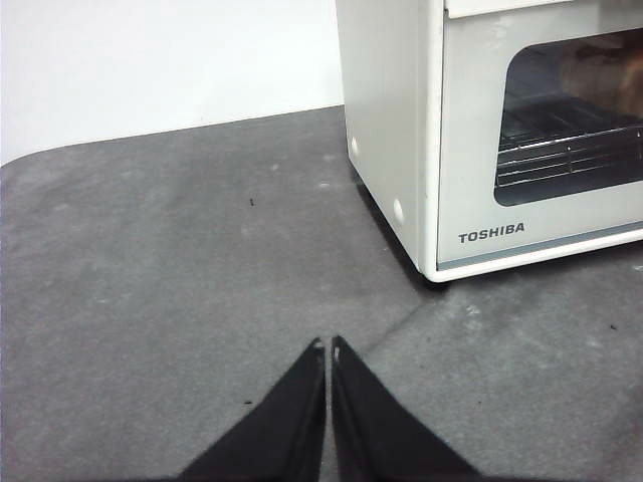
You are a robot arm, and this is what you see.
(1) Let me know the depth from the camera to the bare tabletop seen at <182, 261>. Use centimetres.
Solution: 37.9
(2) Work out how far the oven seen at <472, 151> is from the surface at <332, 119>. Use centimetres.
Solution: 43.2
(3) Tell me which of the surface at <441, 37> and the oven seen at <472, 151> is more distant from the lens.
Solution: oven seen at <472, 151>
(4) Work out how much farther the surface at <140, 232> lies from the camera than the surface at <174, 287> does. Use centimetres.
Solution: 7.9
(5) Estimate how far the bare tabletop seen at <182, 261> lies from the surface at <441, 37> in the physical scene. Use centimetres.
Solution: 26.8
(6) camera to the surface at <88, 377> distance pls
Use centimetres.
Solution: 28.2
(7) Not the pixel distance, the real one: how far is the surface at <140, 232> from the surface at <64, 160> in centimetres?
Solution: 28.2
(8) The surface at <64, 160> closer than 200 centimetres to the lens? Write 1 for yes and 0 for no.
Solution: 1
